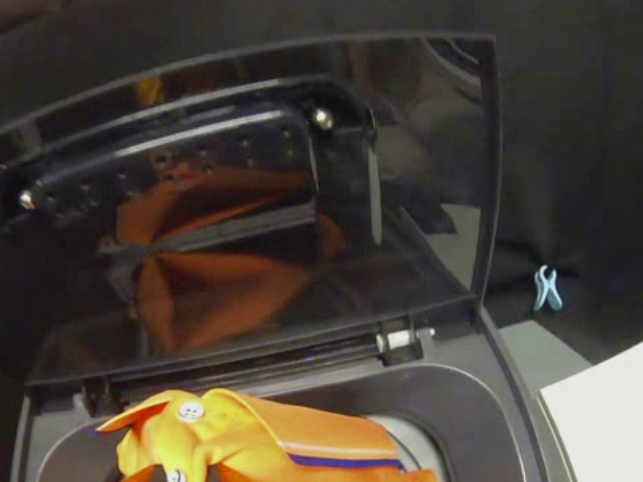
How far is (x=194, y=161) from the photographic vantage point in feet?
0.70

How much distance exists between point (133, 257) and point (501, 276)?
1031 mm

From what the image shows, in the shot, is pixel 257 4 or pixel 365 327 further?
pixel 257 4

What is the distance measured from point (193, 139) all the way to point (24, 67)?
473mm

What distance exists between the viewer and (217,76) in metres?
0.19

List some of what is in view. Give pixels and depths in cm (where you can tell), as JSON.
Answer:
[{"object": "orange shirt", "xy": [302, 462]}, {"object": "small pale blue clip", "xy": [545, 288], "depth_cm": 115.5}]

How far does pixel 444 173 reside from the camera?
262mm

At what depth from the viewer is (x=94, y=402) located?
0.27m

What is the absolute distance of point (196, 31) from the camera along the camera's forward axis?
51.2cm

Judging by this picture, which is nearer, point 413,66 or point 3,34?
point 413,66

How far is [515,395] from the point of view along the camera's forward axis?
0.28 meters

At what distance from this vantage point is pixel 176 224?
231 millimetres

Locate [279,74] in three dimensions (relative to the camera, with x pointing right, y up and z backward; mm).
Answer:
(-15, 95, -200)

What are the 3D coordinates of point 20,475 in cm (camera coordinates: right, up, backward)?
(-20.9, -20.1, -21.3)

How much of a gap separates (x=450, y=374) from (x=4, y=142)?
33.5cm

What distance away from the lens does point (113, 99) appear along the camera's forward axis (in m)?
0.18

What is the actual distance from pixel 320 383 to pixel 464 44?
0.28 metres
